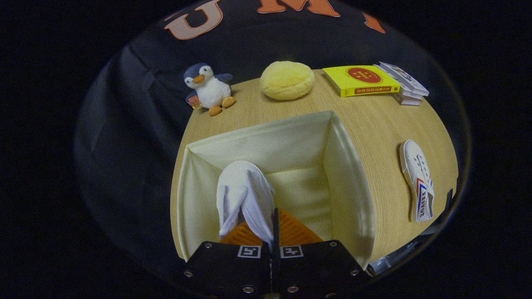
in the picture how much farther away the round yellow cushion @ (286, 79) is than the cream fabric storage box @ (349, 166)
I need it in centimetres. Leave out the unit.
18.6
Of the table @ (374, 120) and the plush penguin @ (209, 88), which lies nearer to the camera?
table
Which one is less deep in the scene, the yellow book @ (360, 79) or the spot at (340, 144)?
spot at (340, 144)
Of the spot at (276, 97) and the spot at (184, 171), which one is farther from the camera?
spot at (276, 97)
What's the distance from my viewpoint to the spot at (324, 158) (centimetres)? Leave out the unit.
21.9
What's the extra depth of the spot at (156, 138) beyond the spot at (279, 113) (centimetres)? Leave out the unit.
22.6
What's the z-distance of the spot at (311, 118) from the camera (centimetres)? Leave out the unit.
13.5
